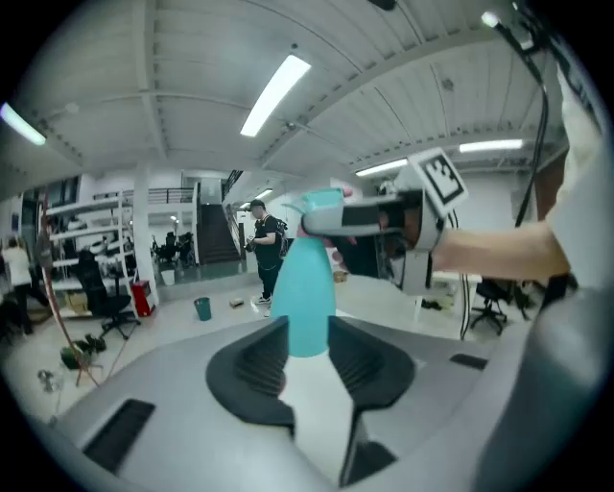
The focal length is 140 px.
1. How far back from the lens is the spot at pixel [199, 310] in metres? No need to be exact. Use a full sentence.
Relative to the camera, the spot at pixel [199, 310] sits at a depth of 1.7 meters.
2. Compute the depth of the spot at pixel [198, 309] in camera coordinates. I need it in metres. No need to be exact. Use a full sentence.
The depth of the spot at pixel [198, 309] is 1.7 meters.
3. distance from camera to the spot at pixel [216, 285] in metres? No need to be exact. Use a full sentence.
The estimated depth of the spot at pixel [216, 285] from the camera is 2.7 meters.
4. Is it the spot at pixel [205, 292] or the spot at pixel [344, 275] that's closer to the camera? Use a full sentence.
Of the spot at pixel [205, 292] and the spot at pixel [344, 275], the lower depth value goes to the spot at pixel [205, 292].
5. Does the spot at pixel [310, 379] lie farther from the camera than the spot at pixel [293, 110]? True or false?
false
